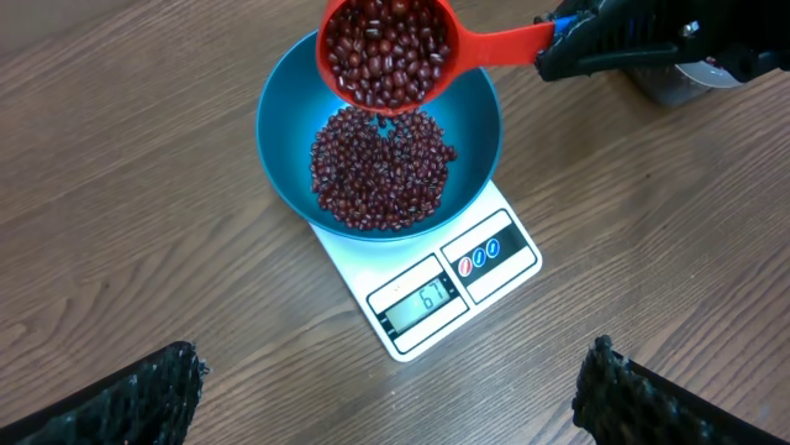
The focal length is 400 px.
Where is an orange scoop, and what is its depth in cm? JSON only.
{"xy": [500, 48], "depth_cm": 18.6}
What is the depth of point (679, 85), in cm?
36.7
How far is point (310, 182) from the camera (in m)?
0.318
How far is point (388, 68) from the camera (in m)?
0.190
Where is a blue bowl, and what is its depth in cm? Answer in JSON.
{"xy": [298, 106], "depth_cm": 31.2}
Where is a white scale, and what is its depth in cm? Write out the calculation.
Location: (426, 279)
Edges: (355, 297), (507, 202)
Apparent size = √((507 − 355)² + (297 − 202)²) = 179 px
Physical size ≈ 15.2 cm
Distance from the camera = focal length × physical size / apparent size = 400 × 15.2 / 179 = 34.0 cm
